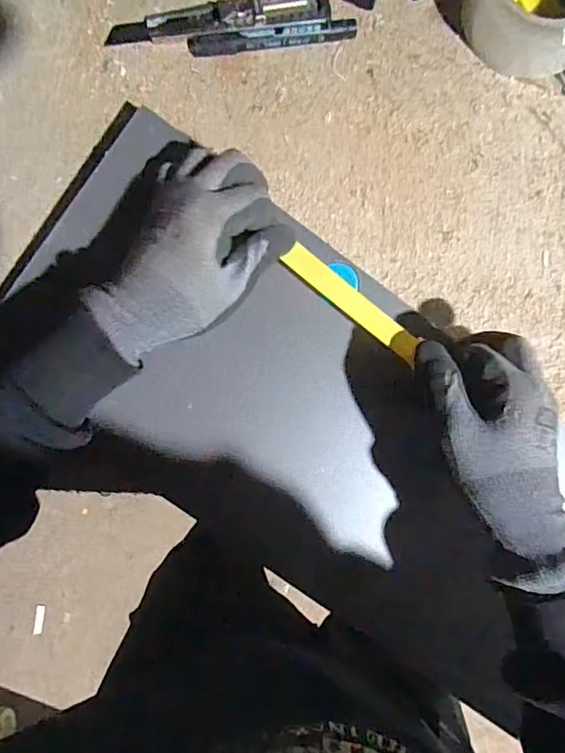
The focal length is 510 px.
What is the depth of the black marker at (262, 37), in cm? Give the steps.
Opposite edges: (188, 48), (356, 26)
True size parallel to the image plane ≈ 13.7 cm
Size in the image = sqrt((356 - 188)^2 + (48 - 26)^2) = 169 px
Distance from the camera = focal length * true size / size in the image = 510 * 13.7 / 169 = 41.3 cm
